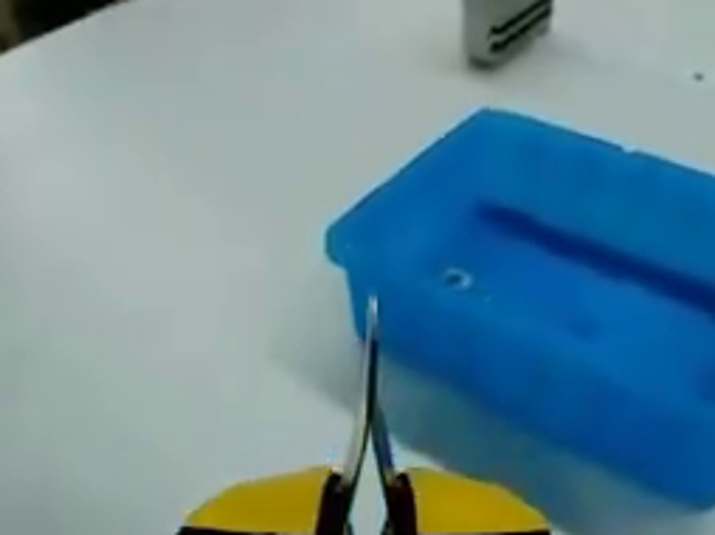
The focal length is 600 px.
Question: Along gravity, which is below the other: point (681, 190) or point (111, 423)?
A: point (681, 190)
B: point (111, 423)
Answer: B: point (111, 423)

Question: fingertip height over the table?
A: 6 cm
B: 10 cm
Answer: A: 6 cm

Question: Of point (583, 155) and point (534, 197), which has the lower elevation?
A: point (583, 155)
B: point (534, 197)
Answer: B: point (534, 197)

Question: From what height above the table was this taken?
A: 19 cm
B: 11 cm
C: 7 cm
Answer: A: 19 cm

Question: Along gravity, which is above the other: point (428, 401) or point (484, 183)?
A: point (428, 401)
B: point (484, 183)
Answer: B: point (484, 183)

